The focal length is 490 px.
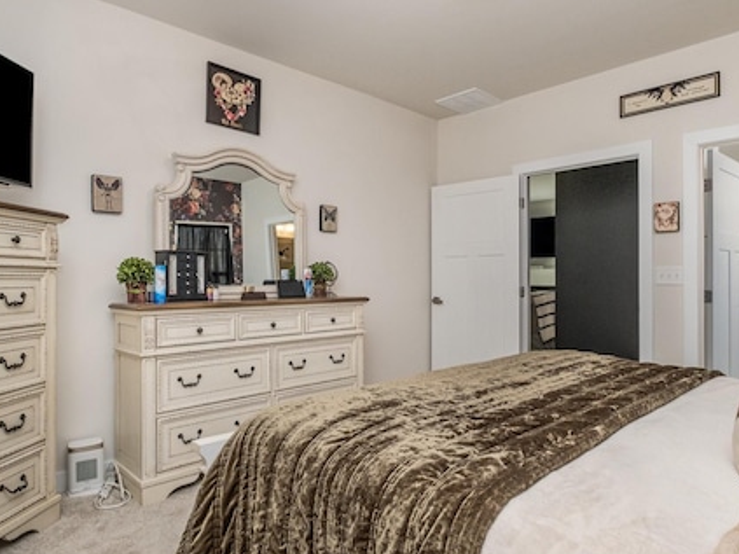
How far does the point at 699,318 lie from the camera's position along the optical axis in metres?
3.18

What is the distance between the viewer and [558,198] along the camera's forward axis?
14.9ft

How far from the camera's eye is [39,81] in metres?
2.48

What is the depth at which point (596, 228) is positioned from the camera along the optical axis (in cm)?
424

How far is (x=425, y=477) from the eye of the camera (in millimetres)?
992

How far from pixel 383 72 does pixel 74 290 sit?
8.20 feet

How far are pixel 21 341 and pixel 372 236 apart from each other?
2597 mm

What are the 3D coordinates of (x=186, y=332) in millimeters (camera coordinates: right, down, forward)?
(-949, 289, 2531)

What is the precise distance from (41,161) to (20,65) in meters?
0.46

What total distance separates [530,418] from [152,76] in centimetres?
279

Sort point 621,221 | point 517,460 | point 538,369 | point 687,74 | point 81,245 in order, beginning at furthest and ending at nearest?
1. point 621,221
2. point 687,74
3. point 81,245
4. point 538,369
5. point 517,460

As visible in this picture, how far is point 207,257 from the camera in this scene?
2.97 m

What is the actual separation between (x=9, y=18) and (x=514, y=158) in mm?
3443

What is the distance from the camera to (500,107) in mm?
4188

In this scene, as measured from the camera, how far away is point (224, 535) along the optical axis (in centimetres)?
133

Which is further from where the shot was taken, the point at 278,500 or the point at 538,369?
the point at 538,369

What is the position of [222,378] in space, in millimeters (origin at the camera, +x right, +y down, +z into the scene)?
(-801, 554, 2671)

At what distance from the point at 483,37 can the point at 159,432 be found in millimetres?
2927

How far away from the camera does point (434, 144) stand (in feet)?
15.4

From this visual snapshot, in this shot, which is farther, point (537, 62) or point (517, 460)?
point (537, 62)

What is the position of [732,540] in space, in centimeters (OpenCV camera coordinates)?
(57, 41, 76)

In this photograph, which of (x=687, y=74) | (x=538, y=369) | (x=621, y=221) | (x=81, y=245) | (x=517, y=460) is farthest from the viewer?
(x=621, y=221)

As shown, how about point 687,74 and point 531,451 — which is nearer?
point 531,451
